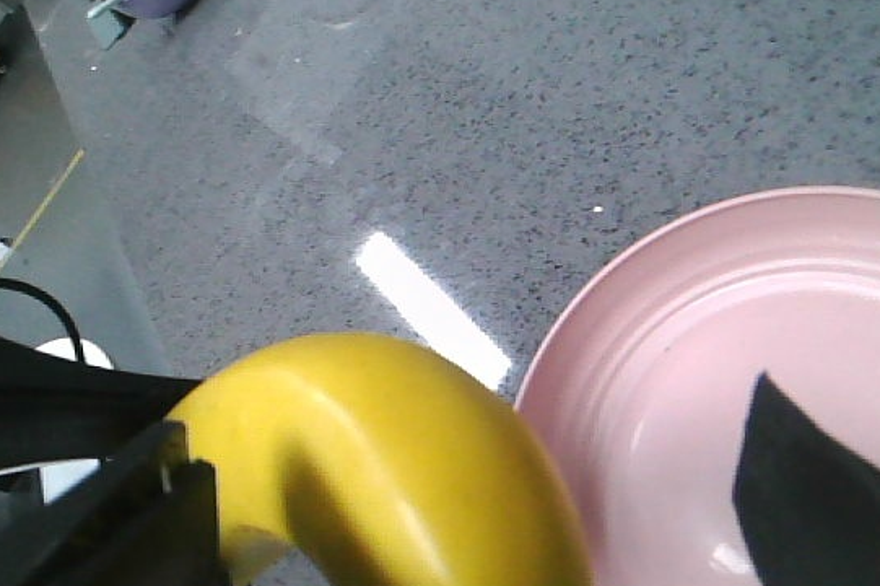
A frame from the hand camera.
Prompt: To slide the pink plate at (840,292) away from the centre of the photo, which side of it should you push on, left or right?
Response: left

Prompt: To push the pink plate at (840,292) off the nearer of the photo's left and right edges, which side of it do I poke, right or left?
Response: left

